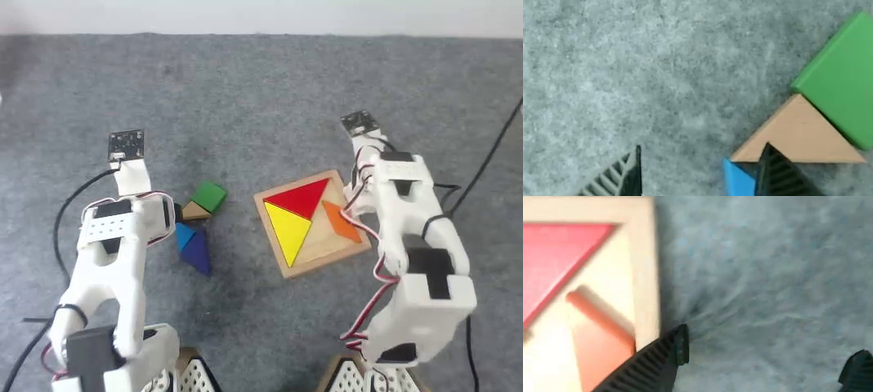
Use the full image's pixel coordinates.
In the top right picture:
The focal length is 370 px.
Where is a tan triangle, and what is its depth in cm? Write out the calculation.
Location: (800, 139)
Edges: (797, 94), (797, 161)
Span in the image = 161 - 94 = 67 px
Real span ~ 2.4 cm
Depth = focal length * real span / span in the image = 370 * 2.4 / 67 = 13.3 cm
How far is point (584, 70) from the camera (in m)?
0.14
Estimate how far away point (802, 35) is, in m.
0.14
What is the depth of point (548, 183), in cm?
14.1
